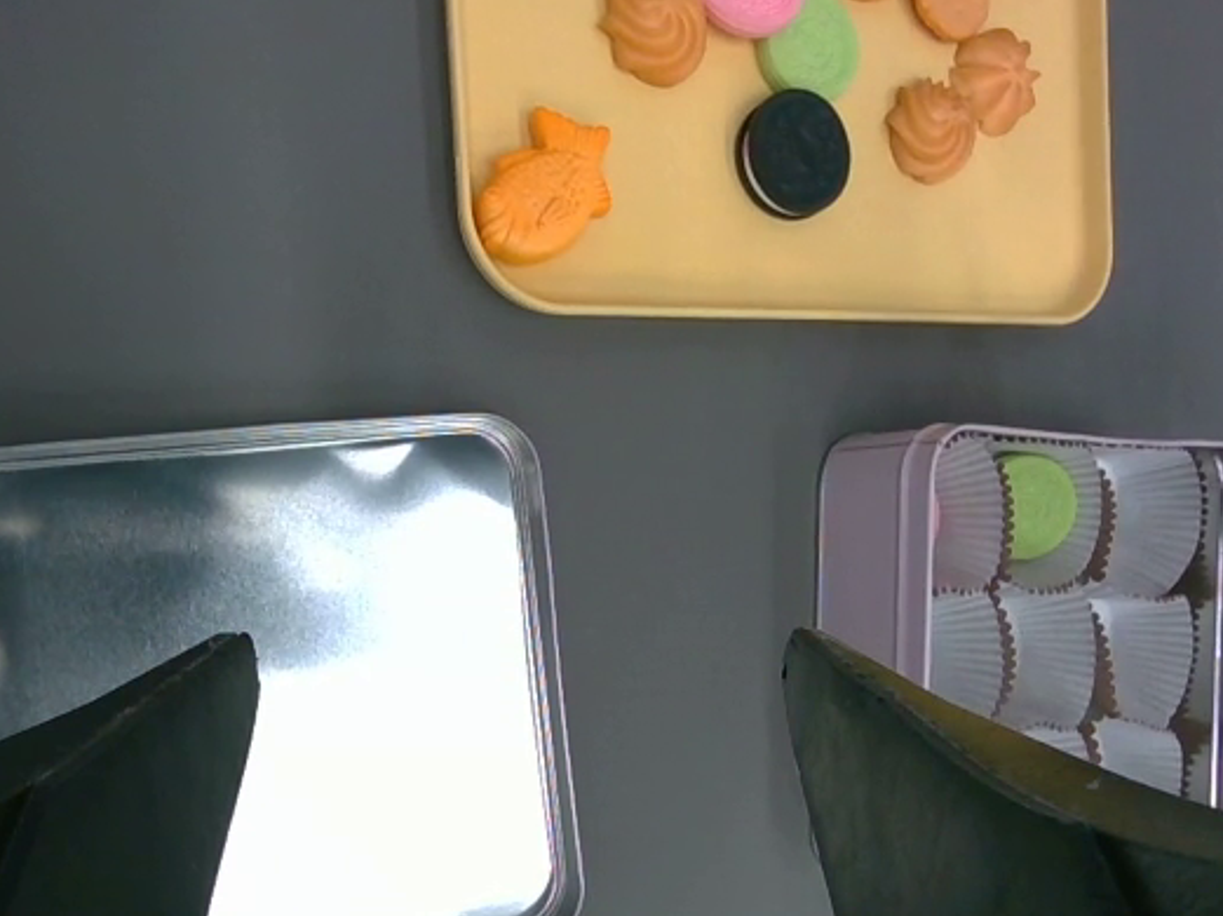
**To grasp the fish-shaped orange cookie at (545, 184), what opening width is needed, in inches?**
1.5 inches.

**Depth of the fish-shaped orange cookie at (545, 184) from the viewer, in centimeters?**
30.1 centimeters.

